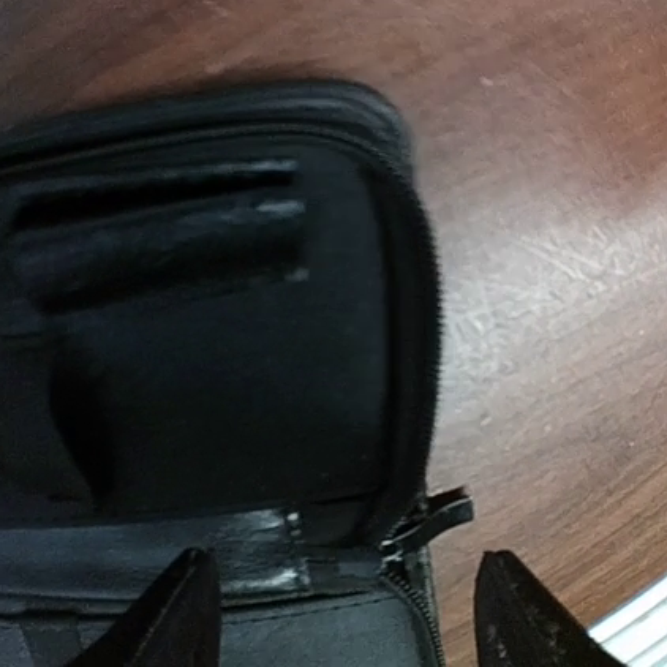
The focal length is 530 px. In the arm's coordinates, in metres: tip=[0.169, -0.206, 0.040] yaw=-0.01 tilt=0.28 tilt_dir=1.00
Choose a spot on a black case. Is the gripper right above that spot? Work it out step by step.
Black case: at (130, 335)
Where the gripper would land: (329, 501)
Gap right in the picture ≈ -0.042 m
Gap up in the picture ≈ 0.043 m
Picture right, in the arm's axes = (cos(yaw), sin(yaw)) = (cos(-0.01), sin(-0.01)) = (1.000, -0.010)
Picture up, in the arm's axes = (-sin(yaw), cos(yaw)) = (0.010, 1.000)
Move = gap right × picture right + gap up × picture up = -0.042 × (1.000, -0.010) + 0.043 × (0.010, 1.000) = (-0.042, 0.043) m
New position = tip + move = (0.169, -0.206) + (-0.042, 0.043) = (0.127, -0.163) m
Distance to move = √((-0.042)² + 0.043²) = 0.060 m
Lined up (within 0.02 m)? 0.060 ≥ 0.02, so no
